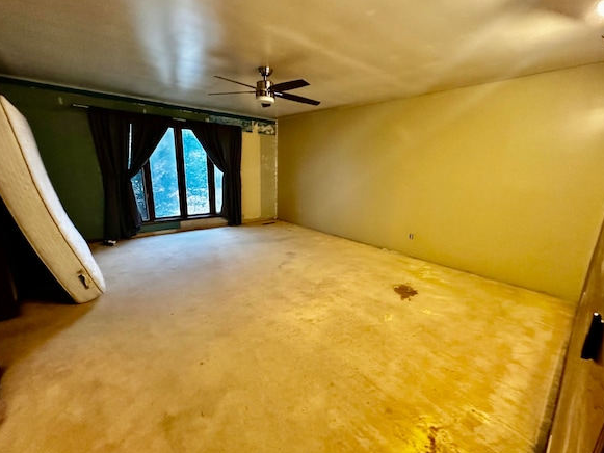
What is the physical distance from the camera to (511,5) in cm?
165

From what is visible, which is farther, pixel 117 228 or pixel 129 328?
pixel 117 228

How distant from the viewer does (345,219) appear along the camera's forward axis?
195 inches

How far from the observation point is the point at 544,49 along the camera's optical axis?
2249mm

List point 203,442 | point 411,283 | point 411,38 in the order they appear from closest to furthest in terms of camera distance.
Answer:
point 203,442 → point 411,38 → point 411,283

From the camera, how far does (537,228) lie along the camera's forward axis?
2921mm

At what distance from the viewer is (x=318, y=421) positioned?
1.44m

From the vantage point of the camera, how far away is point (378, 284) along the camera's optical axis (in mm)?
3075

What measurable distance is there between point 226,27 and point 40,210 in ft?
6.73

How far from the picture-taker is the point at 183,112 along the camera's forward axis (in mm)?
4829

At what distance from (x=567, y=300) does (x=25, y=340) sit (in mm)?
4834

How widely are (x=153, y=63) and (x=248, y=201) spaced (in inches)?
132

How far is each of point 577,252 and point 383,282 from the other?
1900mm

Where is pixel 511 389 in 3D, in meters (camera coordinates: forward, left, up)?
(1.67, -1.31, -1.02)

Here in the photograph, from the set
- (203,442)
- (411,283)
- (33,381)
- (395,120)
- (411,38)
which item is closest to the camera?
(203,442)

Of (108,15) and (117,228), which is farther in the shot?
(117,228)

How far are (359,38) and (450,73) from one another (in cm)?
132

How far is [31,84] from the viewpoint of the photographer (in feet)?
11.8

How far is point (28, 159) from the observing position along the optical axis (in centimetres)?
219

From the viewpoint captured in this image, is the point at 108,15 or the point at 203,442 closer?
the point at 203,442

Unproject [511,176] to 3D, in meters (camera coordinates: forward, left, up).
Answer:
(3.05, -2.35, 0.56)

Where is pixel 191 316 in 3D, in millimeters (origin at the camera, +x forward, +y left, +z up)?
(2356, 957, -785)

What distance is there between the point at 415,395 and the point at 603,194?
2666mm
